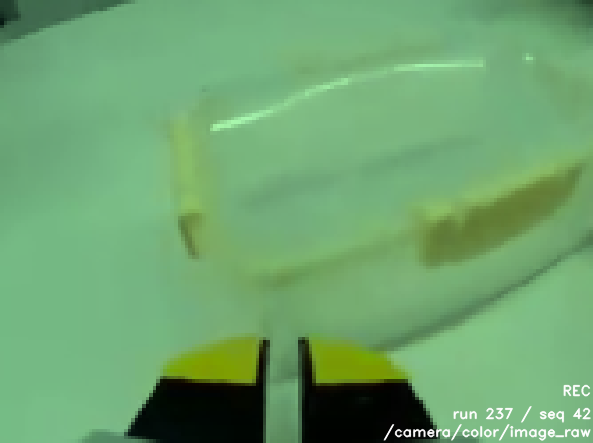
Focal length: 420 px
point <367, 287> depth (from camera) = 0.125 m
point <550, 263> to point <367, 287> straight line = 0.105 m
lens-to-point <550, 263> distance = 0.169 m
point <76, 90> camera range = 0.400 m
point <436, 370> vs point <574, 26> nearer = point <436, 370>
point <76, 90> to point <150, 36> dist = 0.165 m
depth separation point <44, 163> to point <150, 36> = 0.221 m
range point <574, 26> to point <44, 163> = 0.586 m
